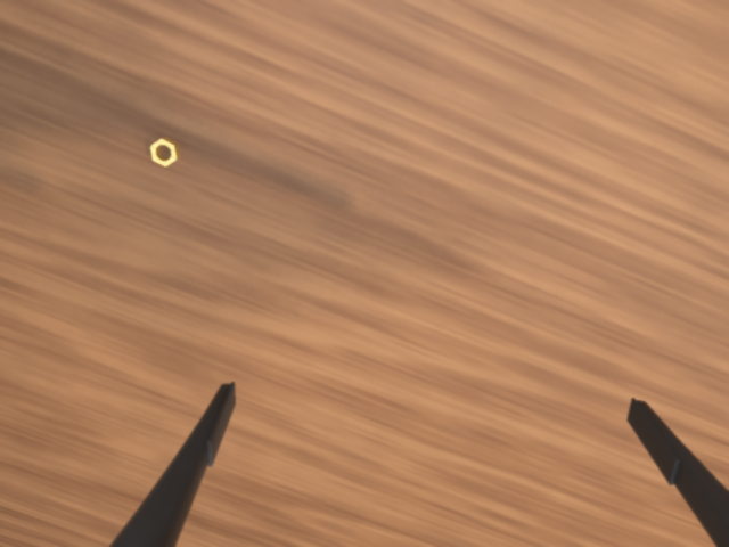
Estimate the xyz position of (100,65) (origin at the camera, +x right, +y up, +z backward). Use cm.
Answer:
(-10.3, 8.1, -23.7)

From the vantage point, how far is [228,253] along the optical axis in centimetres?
26.3

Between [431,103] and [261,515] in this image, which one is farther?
[261,515]

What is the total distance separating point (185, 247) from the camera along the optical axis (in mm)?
263

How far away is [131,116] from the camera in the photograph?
244 mm

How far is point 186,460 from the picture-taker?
0.423 feet

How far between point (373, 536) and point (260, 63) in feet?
0.778

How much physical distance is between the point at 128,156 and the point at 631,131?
20.1 cm

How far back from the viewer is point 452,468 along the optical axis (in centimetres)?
29.8

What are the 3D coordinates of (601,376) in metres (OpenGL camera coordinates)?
(0.108, -0.047, -0.275)

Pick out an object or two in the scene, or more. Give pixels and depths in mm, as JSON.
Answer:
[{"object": "nut", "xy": [160, 156], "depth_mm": 246}]

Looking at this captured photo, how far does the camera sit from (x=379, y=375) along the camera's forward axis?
0.281 m

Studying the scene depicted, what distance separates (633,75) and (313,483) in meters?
0.234

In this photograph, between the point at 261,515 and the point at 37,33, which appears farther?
the point at 261,515

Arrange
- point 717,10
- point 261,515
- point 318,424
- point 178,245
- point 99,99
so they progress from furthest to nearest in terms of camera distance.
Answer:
point 261,515 > point 318,424 > point 178,245 > point 99,99 > point 717,10

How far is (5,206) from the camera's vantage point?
261mm

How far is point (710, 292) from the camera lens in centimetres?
25.7

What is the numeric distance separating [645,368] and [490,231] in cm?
9.7
